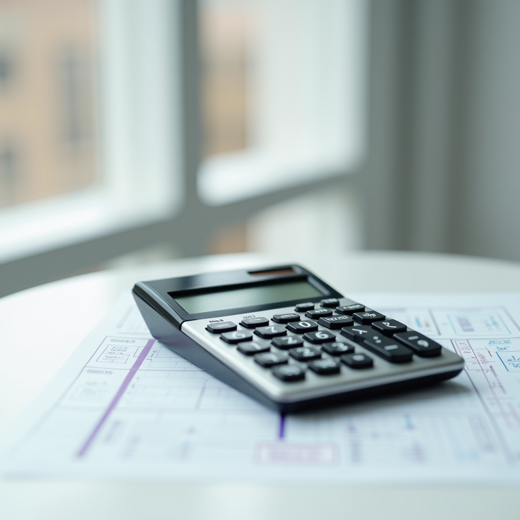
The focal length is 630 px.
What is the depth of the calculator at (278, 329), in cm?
41.1
